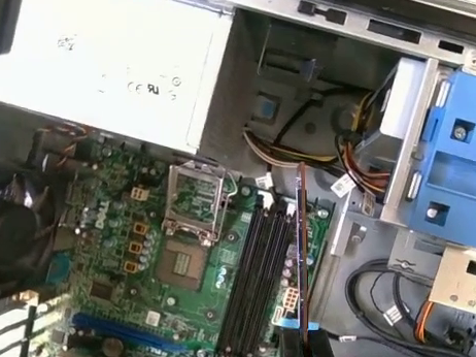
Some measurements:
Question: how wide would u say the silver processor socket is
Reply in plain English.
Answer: Somewhere near 4cm.

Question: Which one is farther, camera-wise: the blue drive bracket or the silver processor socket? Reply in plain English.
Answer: The silver processor socket is further.

